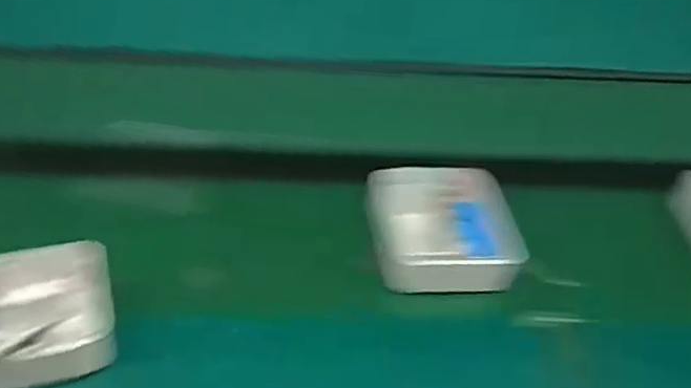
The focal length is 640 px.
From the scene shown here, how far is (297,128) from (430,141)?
0.646 feet

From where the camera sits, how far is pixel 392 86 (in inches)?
37.28

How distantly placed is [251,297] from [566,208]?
401mm

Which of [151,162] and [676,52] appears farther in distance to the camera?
[676,52]

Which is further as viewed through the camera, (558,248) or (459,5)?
(459,5)

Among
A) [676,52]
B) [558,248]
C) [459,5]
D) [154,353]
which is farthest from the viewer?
[459,5]

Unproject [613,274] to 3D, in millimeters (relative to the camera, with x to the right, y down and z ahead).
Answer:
(300, 91, 750)

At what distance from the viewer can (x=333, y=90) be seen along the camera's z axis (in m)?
0.949

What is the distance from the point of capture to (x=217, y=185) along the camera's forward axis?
66.3cm

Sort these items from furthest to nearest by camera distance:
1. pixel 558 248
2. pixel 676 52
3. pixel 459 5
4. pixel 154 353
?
1. pixel 459 5
2. pixel 676 52
3. pixel 558 248
4. pixel 154 353

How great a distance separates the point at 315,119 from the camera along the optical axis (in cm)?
95.6

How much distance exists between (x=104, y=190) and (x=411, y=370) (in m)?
0.356

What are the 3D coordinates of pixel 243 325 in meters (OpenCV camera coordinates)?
(-0.108, 0.138, 0.660)

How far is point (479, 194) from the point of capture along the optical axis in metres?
0.625

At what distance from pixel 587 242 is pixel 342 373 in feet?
1.107

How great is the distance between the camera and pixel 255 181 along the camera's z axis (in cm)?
67.2

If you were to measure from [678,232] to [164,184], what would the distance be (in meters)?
0.530

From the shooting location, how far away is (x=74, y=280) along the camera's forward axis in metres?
0.468

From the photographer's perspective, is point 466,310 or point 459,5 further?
point 459,5

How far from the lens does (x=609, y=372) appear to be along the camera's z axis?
73.5 cm

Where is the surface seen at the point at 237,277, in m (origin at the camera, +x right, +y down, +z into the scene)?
(-0.114, 0.088, 0.663)

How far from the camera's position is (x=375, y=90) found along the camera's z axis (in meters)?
0.950

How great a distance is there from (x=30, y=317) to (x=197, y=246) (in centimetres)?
22.7
